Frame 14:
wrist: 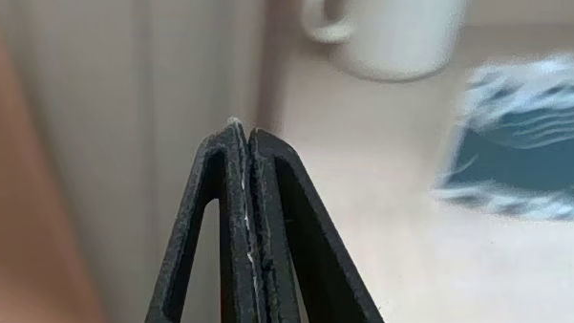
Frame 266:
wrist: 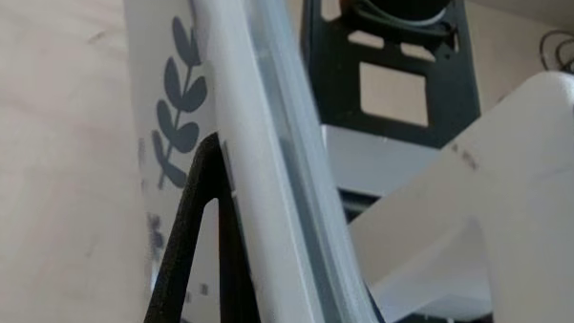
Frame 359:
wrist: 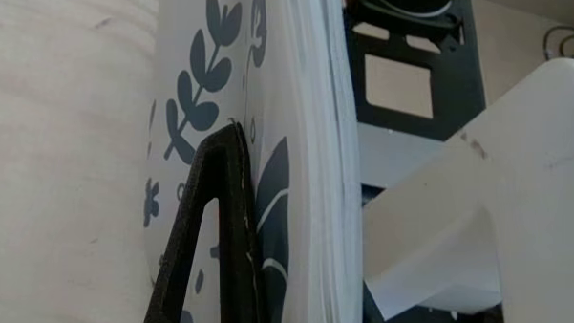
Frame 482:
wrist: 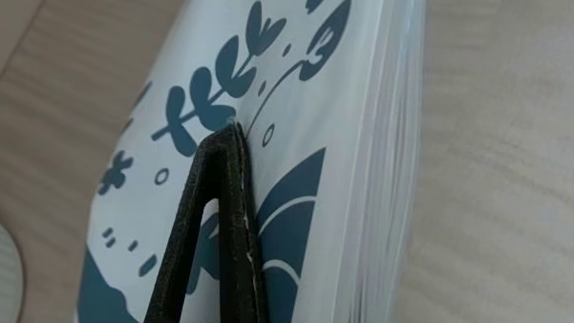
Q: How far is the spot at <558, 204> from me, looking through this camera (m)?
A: 0.230m
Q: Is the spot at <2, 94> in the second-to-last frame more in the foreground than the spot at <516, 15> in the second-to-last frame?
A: yes
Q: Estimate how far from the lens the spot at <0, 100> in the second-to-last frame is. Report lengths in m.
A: 0.259m
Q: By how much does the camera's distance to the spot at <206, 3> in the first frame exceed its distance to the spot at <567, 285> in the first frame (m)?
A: 0.183m
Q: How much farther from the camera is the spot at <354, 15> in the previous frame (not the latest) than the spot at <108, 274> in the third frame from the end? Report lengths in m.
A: 0.286m
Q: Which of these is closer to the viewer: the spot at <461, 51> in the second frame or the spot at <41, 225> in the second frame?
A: the spot at <41, 225> in the second frame
